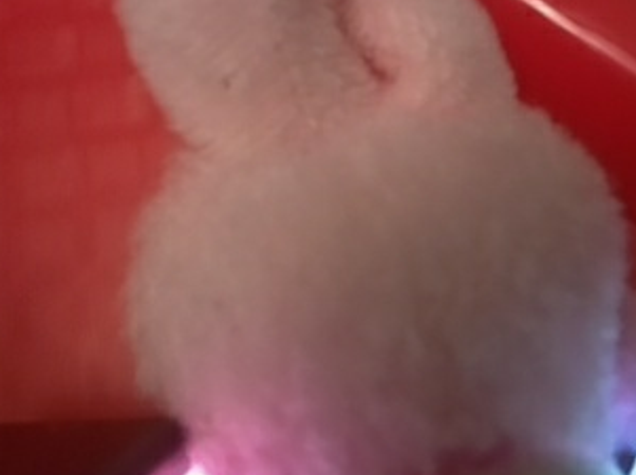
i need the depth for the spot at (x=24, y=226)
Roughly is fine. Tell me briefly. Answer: Somewhere near 9 cm.
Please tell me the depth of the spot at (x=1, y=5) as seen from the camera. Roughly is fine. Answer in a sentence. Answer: Its depth is about 10 cm.
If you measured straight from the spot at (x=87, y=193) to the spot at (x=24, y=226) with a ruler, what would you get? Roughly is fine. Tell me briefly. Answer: roughly 1 cm
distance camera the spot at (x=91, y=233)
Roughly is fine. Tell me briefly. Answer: Somewhere near 9 cm.
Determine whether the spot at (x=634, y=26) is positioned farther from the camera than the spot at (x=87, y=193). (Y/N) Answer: N.
